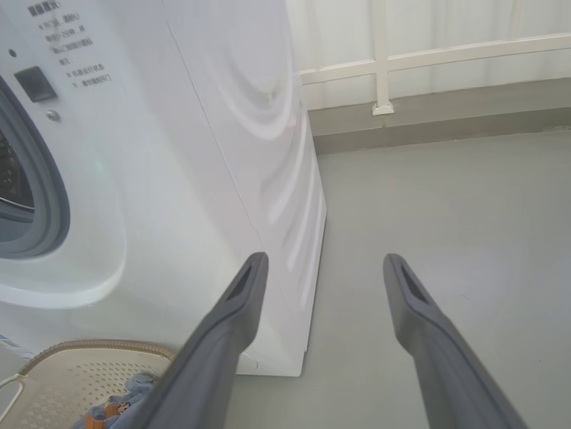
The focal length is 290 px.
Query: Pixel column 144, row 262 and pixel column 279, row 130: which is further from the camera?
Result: Pixel column 279, row 130, by depth.
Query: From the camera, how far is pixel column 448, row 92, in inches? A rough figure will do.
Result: Pixel column 448, row 92 sits about 42 inches away.
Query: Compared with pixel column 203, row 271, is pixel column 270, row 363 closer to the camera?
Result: no
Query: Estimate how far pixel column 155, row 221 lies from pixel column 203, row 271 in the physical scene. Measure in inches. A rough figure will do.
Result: 3 inches
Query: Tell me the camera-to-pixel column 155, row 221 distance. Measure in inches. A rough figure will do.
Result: Estimated at 10 inches.
